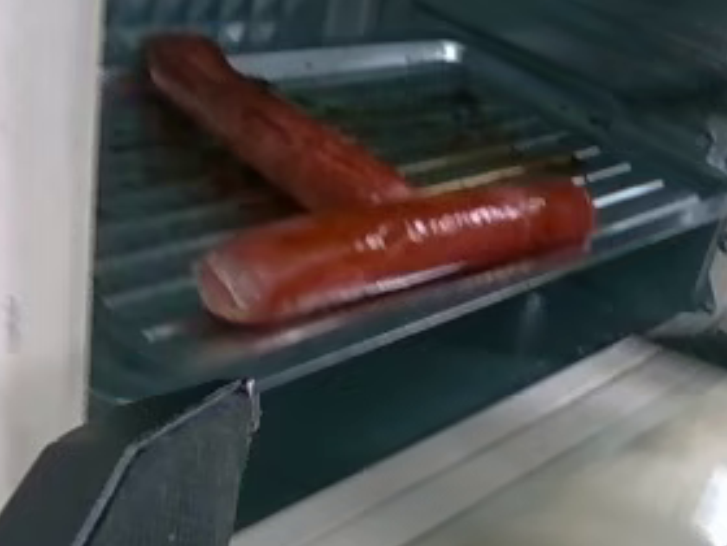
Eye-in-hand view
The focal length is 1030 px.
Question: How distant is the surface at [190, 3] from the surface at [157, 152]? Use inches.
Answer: Around 4.2 in, point to point.

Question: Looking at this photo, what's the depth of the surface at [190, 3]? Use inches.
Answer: That's 16.1 in.

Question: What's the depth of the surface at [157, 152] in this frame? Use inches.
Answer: The depth is 12.8 in.

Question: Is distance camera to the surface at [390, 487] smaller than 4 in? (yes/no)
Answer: no

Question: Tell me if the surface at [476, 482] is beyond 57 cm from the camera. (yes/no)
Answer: no

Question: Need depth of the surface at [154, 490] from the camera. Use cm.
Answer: Roughly 7.9 cm from the viewpoint.

